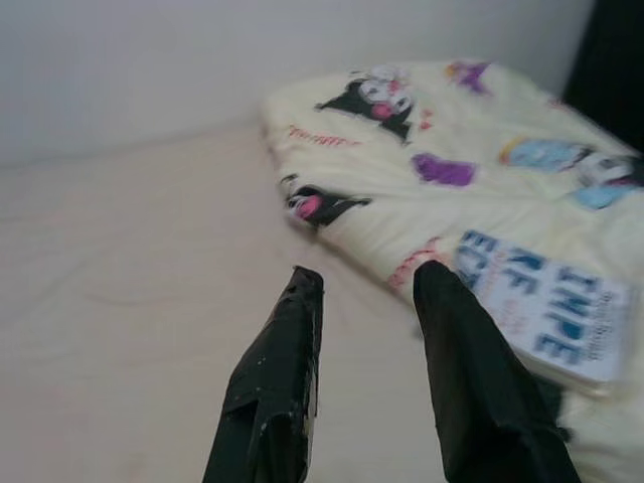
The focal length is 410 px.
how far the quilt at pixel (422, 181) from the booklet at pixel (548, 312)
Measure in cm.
32.3
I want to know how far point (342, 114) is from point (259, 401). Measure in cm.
87.1
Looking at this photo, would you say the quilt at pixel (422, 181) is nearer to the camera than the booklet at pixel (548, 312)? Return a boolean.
false
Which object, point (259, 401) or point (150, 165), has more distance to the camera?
point (150, 165)
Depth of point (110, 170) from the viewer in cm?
89.3
